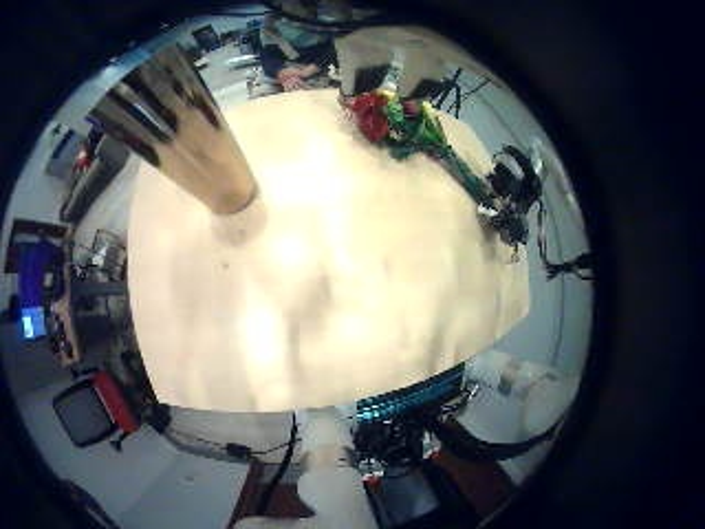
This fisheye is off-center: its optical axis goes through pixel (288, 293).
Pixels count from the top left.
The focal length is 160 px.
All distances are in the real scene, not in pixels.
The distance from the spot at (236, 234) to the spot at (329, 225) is 6.4 inches.
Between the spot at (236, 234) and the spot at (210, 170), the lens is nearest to the spot at (210, 170).
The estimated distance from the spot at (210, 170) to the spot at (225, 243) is 5.5 inches.
